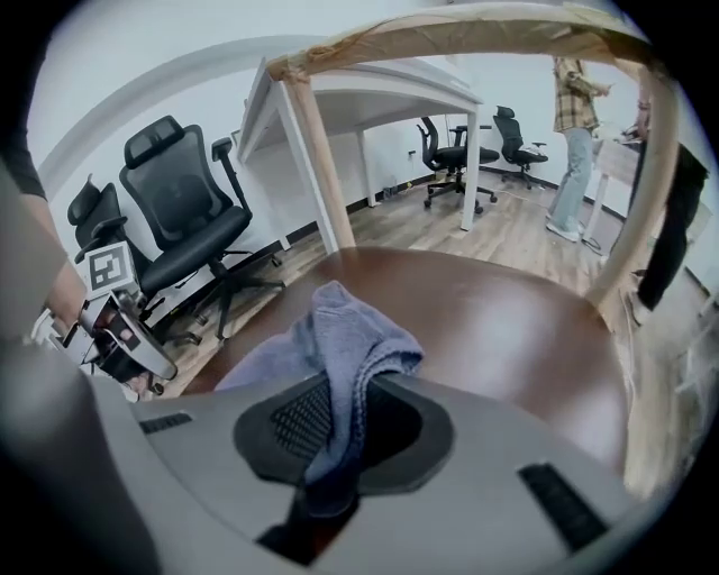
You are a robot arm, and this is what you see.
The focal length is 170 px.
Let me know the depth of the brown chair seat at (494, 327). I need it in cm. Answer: 10.8cm
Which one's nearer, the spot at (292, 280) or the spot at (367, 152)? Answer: The spot at (292, 280)
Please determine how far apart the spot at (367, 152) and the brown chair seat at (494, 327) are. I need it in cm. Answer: 165.0cm
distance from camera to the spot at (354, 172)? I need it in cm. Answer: 131.5cm
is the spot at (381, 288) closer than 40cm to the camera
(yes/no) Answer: Yes
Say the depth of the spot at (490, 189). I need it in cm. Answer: 142.7cm
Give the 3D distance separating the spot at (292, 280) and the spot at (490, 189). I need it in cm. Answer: 221.3cm
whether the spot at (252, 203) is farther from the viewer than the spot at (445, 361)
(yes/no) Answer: Yes
